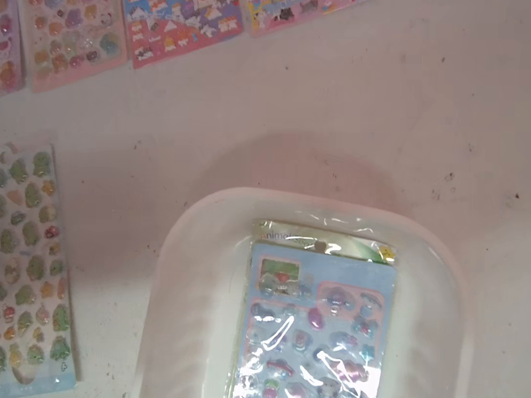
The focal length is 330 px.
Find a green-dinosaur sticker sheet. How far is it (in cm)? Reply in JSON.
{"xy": [22, 283], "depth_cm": 27.5}
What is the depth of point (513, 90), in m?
0.218
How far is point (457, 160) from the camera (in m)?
0.221
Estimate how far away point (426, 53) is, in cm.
22.9
